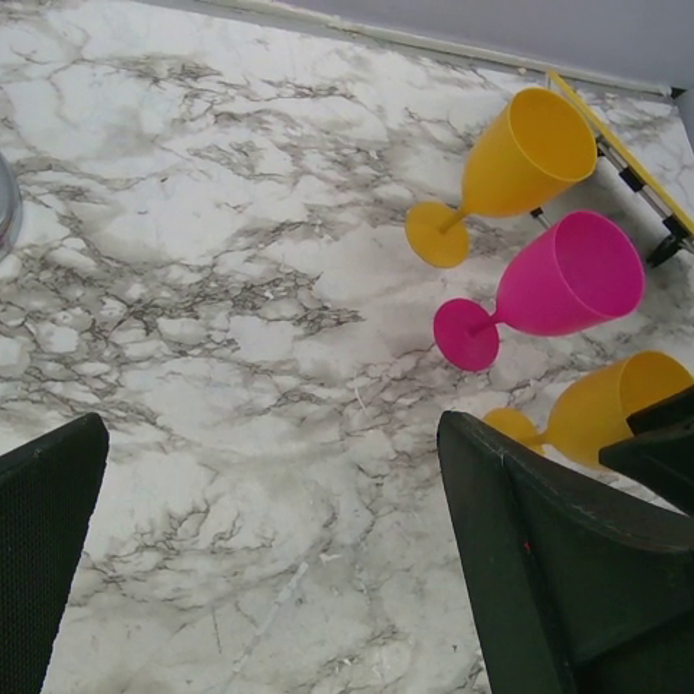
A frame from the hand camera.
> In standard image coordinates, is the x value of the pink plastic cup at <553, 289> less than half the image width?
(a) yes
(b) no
b
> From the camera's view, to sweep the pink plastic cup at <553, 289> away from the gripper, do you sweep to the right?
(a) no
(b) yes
b
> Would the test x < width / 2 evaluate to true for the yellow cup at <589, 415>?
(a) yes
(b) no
b
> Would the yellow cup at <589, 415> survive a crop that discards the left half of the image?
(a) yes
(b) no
a
